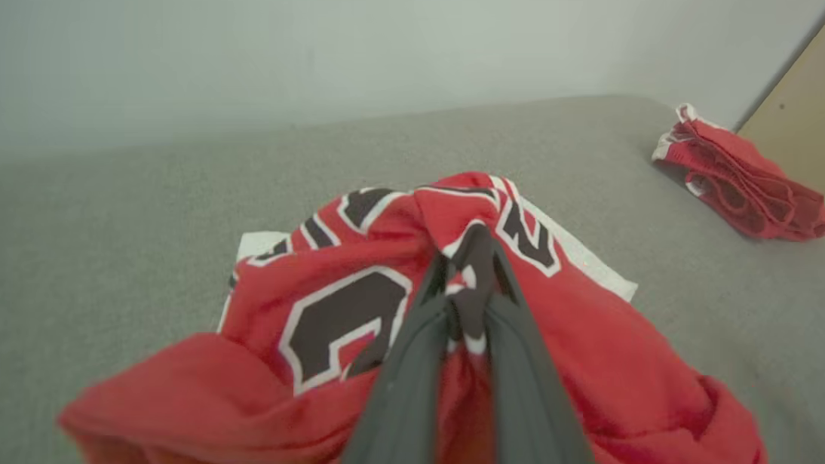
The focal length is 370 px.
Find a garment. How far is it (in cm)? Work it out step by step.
Location: (768, 206)
Endpoints: (669, 131), (815, 238)
Apparent span = sqrt((815 - 669)^2 + (238 - 131)^2) = 181 px
Actual span ≈ 15.5 cm
Distance = focal length * actual span / apparent span = 370 * 15.5 / 181 = 31.7 cm
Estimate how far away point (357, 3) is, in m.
0.389
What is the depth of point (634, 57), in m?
0.663
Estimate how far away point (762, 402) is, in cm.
21.8
